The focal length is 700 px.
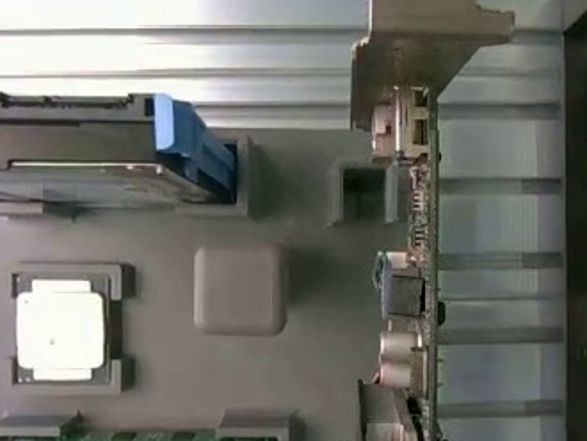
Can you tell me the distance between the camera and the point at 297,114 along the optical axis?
0.374 metres

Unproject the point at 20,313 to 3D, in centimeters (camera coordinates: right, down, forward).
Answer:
(-13.3, 4.6, 35.5)

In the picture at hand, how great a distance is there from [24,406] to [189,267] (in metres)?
0.110

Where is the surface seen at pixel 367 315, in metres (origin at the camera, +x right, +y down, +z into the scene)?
(0.039, 0.050, 0.361)

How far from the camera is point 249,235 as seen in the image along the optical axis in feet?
1.200

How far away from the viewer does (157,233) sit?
36.8 cm

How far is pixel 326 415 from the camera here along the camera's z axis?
1.183 ft

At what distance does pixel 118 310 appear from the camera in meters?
0.364

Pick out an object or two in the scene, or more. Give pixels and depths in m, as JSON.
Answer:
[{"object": "holder", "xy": [153, 368], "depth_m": 0.365}, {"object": "square silver processor chip", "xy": [63, 328], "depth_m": 0.353}, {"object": "narrow green RAM stick", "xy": [136, 438], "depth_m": 0.349}]

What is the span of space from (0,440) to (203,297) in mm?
183

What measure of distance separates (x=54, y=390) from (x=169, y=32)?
0.192 m

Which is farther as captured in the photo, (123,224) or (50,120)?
(123,224)

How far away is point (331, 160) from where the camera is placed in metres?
0.365

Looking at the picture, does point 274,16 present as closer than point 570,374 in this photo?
No

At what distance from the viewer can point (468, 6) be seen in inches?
4.65

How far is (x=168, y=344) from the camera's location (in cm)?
36.5

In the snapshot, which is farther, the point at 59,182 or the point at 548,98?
the point at 548,98

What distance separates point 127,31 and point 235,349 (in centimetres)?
17.6
